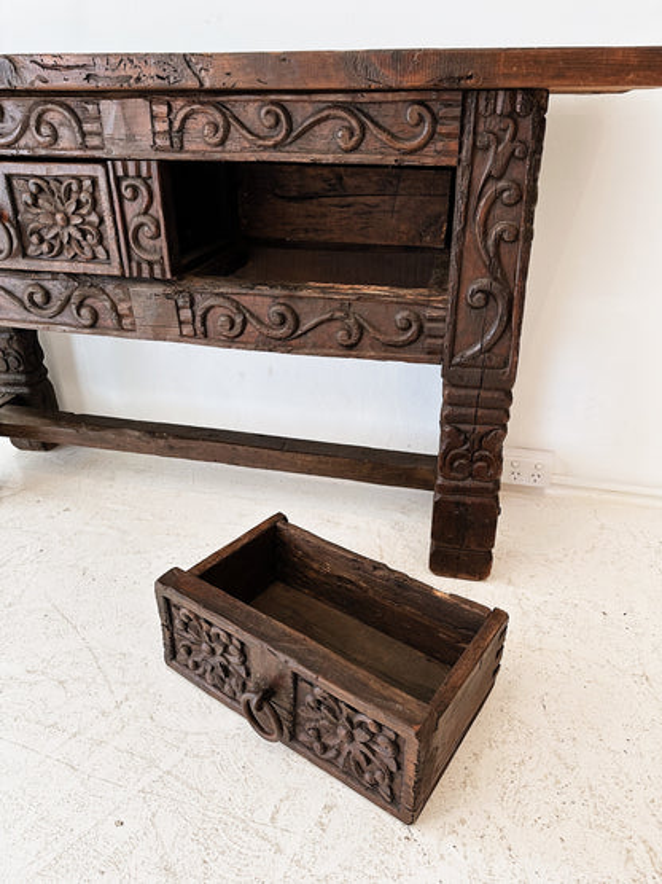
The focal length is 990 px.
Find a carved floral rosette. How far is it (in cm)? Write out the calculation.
Position in the image: (349, 741)
Opposite edges: (296, 695), (398, 784)
Span in pixels = √((398 - 296)² + (784 - 695)²) = 135 px
True span ≈ 17.5 cm
Distance = focal length × true span / span in pixels = 990 × 17.5 / 135 = 128.3 cm
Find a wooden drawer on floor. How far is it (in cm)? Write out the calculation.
Position in the image: (334, 658)
Opposite edges: (166, 575), (468, 722)
Span in pixels = √((468 - 166)² + (722 - 575)²) = 336 px
True span ≈ 47.0 cm
Distance = focal length × true span / span in pixels = 990 × 47.0 / 336 = 138.5 cm
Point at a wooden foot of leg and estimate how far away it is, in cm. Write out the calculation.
Position in the image: (468, 481)
Opposite edges: (459, 575), (478, 391)
Span in pixels = √((478 - 459)² + (575 - 391)²) = 185 px
True span ≈ 30.6 cm
Distance = focal length × true span / span in pixels = 990 × 30.6 / 185 = 163.8 cm
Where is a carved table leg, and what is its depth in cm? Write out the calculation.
Position in the image: (482, 319)
Opposite edges: (459, 572), (506, 94)
Span in pixels = √((506 - 459)² + (572 - 94)²) = 480 px
True span ≈ 72.7 cm
Distance = focal length × true span / span in pixels = 990 × 72.7 / 480 = 149.9 cm
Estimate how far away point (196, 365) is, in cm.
216.1
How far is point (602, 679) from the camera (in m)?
1.503
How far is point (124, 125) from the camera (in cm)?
151.9
